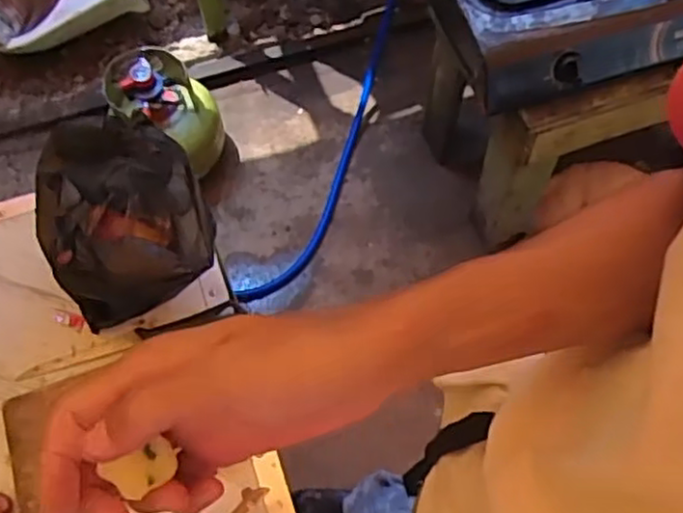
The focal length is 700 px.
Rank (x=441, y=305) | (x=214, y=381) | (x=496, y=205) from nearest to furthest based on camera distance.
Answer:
(x=214, y=381), (x=441, y=305), (x=496, y=205)

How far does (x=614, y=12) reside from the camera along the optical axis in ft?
3.55

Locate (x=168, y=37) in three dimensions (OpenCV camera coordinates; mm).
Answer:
(-468, -593, 1888)

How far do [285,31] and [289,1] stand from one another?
88mm

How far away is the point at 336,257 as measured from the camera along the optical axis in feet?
5.17

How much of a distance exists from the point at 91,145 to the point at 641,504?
21.39 inches

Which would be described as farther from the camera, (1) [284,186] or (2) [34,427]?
(1) [284,186]

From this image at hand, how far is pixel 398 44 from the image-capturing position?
69.54 inches

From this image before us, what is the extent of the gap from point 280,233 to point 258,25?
1.895 feet

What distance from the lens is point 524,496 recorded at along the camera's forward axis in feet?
1.21

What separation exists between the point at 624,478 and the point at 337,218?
4.389 ft

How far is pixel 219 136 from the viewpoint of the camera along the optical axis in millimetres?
1641

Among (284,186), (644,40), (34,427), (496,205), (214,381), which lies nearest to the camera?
(214,381)

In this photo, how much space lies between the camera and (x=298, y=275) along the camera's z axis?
156.9 centimetres

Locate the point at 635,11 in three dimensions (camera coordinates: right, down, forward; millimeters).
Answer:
(460, -384, 1093)

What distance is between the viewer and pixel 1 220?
806 millimetres

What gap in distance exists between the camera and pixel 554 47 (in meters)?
1.08

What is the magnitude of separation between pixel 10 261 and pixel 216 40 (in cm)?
116.1

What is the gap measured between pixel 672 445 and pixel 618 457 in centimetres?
4.1

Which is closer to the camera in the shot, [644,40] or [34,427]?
[34,427]

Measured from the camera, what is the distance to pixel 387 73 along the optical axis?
1.76 m

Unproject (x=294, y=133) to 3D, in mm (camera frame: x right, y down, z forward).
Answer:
(-117, -307, 1742)

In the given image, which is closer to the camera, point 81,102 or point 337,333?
point 337,333
